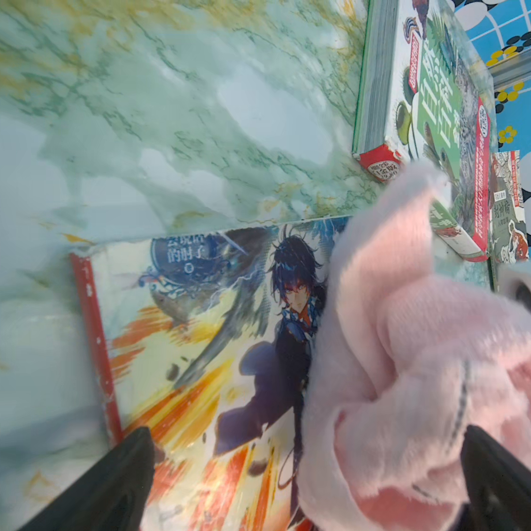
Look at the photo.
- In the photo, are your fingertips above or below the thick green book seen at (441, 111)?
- below
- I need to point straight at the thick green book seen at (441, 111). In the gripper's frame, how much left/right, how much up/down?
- right by 12.6 centimetres / up by 7.5 centimetres
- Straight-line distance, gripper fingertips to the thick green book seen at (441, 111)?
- 29.0 centimetres
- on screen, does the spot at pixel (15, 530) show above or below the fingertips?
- below
